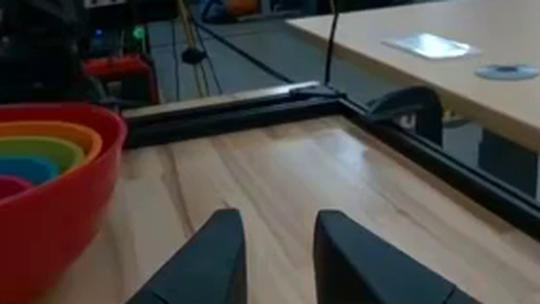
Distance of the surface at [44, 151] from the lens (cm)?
52.2 centimetres, roughly.
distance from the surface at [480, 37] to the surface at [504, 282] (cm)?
Close to 68.3 centimetres.
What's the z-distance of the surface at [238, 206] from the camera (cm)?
I'd say 57.2 centimetres.
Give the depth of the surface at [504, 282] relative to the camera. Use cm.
Close to 42.9 centimetres.
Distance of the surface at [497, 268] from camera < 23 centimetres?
no
